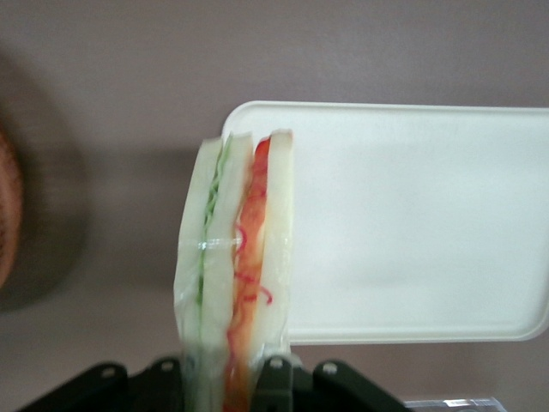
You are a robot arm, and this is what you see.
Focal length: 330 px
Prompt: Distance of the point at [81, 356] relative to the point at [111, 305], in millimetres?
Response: About 81 millimetres.

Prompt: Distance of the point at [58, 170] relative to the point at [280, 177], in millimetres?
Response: About 277 millimetres.

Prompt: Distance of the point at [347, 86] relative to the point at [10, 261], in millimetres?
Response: About 348 millimetres.

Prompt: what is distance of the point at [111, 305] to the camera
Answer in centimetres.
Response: About 37 centimetres.

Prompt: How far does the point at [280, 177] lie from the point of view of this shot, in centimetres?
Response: About 16 centimetres.

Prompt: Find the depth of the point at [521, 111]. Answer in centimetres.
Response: About 33 centimetres.

